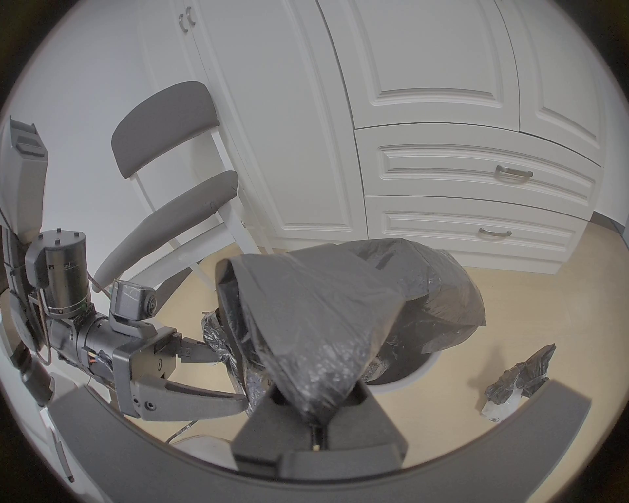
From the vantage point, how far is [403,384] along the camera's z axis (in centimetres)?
15.1

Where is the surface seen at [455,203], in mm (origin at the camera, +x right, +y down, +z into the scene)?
(369, -125, 353)

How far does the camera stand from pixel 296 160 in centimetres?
46.1

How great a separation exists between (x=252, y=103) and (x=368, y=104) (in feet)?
1.051

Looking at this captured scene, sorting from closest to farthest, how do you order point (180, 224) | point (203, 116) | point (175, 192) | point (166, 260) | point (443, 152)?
point (180, 224) < point (166, 260) < point (443, 152) < point (203, 116) < point (175, 192)

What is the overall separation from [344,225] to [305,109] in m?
0.365

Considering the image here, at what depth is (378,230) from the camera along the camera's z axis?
1.710 ft

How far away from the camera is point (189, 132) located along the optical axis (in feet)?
1.254

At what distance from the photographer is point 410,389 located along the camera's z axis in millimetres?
291

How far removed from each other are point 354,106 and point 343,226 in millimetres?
359

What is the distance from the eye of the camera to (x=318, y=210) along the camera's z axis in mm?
563

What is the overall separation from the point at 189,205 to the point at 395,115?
446mm

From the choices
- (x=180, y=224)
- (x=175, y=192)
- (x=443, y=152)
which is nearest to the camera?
(x=180, y=224)

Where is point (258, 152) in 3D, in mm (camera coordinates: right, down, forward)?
(-180, -319, 485)

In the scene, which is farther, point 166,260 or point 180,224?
point 166,260

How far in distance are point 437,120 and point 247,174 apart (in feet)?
1.950

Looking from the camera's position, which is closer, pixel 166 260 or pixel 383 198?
pixel 166 260

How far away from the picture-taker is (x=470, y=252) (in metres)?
0.421

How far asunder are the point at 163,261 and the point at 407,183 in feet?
1.849

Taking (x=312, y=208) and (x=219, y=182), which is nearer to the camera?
(x=219, y=182)

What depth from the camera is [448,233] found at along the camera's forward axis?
0.418 m

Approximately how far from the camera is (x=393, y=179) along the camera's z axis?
0.390 metres

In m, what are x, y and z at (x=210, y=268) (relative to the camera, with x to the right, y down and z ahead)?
(-0.603, 0.100, 0.888)
